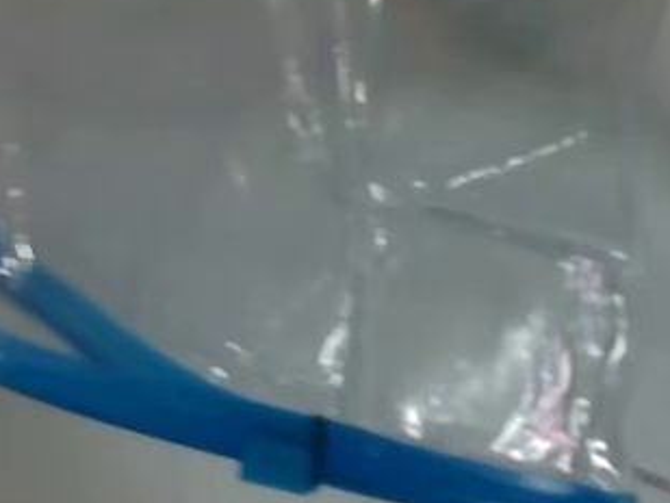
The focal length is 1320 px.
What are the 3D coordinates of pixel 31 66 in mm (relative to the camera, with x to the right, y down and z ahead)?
(-64, -39, 293)

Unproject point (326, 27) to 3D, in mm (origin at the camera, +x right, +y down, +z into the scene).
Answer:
(-1, -39, 231)

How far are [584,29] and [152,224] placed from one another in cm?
10.7

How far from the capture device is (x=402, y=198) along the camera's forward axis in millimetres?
223

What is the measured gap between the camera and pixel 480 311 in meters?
0.216

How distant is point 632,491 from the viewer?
0.653ft

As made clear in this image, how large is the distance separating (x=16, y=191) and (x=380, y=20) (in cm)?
11.4

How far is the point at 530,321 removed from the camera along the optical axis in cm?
20.9

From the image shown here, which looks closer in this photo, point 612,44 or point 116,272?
point 612,44

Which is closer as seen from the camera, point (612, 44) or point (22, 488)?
point (612, 44)

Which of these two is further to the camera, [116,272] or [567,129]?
[116,272]

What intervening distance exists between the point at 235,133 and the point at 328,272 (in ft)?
0.110

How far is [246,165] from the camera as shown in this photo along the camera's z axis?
24.9cm

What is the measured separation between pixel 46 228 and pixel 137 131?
0.130 feet

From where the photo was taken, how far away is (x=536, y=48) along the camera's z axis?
20.3cm

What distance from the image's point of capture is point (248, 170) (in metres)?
0.249

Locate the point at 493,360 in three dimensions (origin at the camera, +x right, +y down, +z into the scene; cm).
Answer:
(2.6, 1.8, 21.5)

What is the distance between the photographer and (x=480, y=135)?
212 millimetres

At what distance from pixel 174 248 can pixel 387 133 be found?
0.204 feet

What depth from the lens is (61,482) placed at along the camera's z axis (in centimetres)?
31.2

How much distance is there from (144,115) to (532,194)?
0.094 meters
